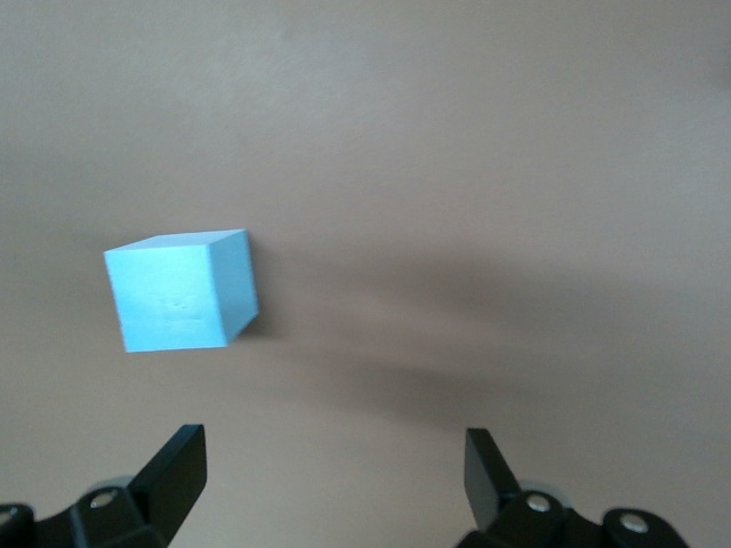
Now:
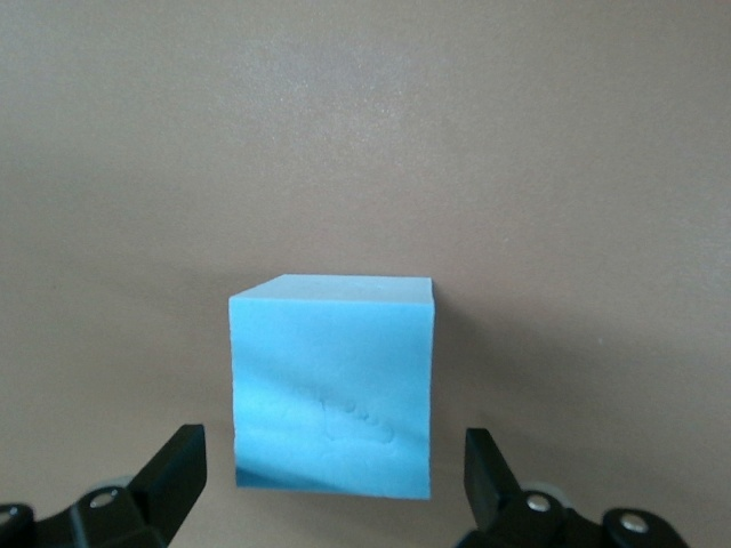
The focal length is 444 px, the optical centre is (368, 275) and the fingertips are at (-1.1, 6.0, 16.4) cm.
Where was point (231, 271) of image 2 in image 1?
[115, 233]
